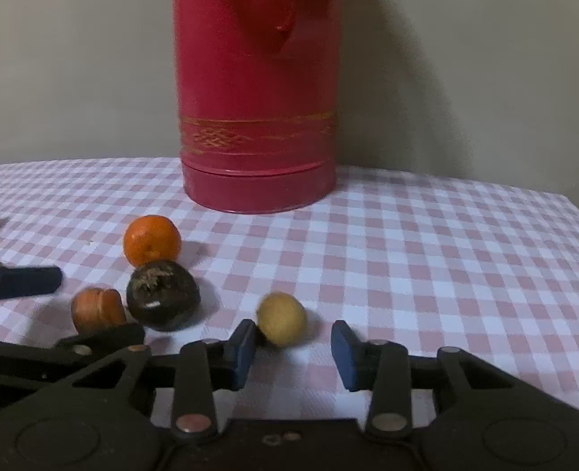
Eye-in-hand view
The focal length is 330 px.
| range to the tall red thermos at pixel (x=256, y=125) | 9.5 in |
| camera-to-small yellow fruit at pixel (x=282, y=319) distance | 5.4 in |
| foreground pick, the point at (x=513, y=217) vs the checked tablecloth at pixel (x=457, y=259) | the checked tablecloth at pixel (x=457, y=259) |
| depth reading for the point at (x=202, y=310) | 7.3 in |
